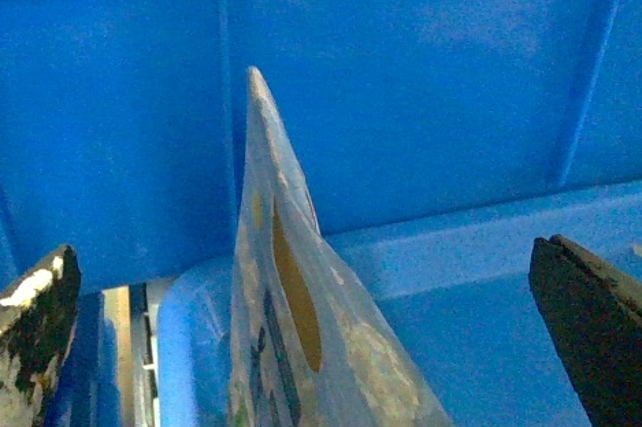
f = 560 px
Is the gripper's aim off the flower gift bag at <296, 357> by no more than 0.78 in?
No.
